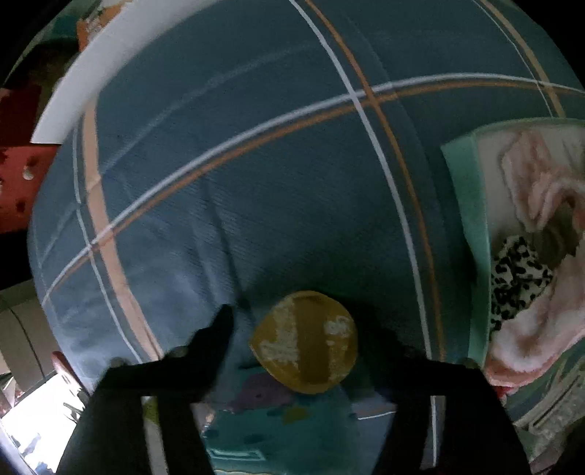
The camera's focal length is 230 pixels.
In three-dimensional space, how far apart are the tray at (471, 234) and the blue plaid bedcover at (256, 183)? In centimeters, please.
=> Around 11 centimeters.
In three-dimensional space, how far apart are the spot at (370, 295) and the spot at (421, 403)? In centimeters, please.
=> Around 6 centimeters.
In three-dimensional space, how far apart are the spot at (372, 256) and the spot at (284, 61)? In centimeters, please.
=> Around 11 centimeters.
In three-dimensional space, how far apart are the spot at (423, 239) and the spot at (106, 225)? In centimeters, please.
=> Around 19 centimeters.
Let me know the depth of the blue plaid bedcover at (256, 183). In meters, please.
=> Around 0.10 meters.
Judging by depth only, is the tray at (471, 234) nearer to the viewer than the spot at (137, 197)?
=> Yes.
